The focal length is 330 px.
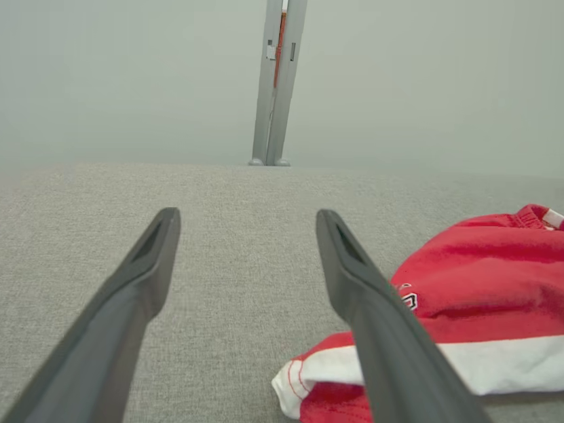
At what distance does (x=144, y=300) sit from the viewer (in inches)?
2.97

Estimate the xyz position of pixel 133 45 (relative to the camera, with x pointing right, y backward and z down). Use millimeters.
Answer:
(-286, -597, -323)

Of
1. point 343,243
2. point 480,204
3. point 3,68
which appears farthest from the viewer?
point 3,68

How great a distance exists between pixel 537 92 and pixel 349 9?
550 mm

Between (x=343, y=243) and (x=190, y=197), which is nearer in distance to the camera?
(x=343, y=243)

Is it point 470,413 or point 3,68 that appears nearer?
point 470,413

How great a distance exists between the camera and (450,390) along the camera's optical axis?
5.9 cm

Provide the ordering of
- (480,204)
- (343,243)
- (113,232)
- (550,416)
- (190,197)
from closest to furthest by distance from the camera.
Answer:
(343,243) → (550,416) → (113,232) → (190,197) → (480,204)

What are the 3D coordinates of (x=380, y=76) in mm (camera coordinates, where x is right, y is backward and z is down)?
(215, -753, -299)

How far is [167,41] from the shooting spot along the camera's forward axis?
0.609 metres

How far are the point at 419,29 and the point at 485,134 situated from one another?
352 mm

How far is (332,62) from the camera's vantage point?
0.711 metres

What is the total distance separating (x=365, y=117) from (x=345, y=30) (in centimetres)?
20.0

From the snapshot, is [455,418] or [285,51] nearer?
[455,418]

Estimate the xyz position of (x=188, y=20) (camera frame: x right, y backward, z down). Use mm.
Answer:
(-177, -600, -365)

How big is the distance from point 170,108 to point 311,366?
0.638m

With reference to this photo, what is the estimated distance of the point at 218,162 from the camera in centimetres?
77.2

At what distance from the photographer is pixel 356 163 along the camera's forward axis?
865mm

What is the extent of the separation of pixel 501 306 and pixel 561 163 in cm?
106.3

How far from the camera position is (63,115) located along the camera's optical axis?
24.75 inches

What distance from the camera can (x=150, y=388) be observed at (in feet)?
0.600

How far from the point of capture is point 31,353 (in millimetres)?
184

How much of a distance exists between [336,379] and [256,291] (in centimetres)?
9.7
